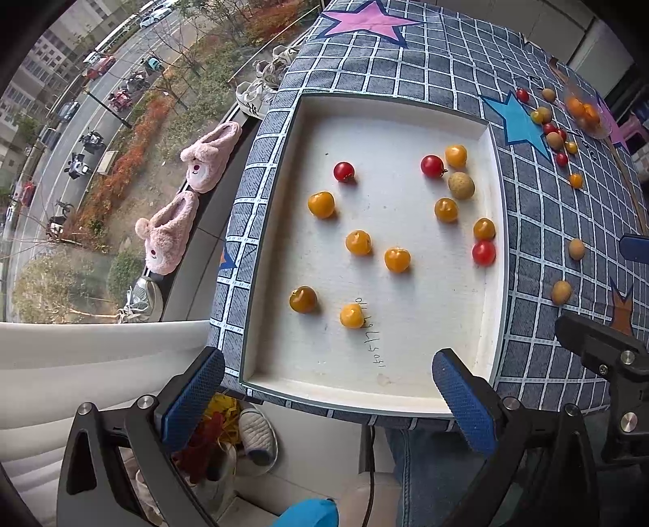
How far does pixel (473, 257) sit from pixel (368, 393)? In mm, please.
157 millimeters
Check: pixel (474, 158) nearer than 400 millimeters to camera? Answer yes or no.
yes
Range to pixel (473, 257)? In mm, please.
203 millimeters
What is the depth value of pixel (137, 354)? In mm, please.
416 millimeters
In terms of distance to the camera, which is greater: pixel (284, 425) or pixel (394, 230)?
pixel (284, 425)
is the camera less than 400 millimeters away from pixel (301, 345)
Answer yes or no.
yes
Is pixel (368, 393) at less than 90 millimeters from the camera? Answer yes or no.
no
